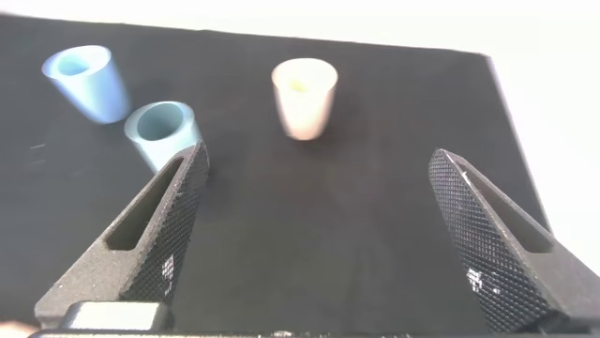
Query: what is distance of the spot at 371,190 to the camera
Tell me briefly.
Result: Somewhere near 0.428 metres.
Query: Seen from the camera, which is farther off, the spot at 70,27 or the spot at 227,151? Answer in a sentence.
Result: The spot at 70,27 sits farther back.
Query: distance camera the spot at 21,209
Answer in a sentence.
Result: Its depth is about 0.419 metres.
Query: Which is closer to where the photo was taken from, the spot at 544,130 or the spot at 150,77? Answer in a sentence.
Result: The spot at 544,130 is nearer.
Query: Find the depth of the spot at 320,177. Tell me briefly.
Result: Looks like 0.441 metres.
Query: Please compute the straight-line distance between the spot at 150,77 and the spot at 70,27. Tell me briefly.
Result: approx 0.321 metres
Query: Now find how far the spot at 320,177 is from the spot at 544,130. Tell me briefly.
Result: Looks like 0.386 metres.
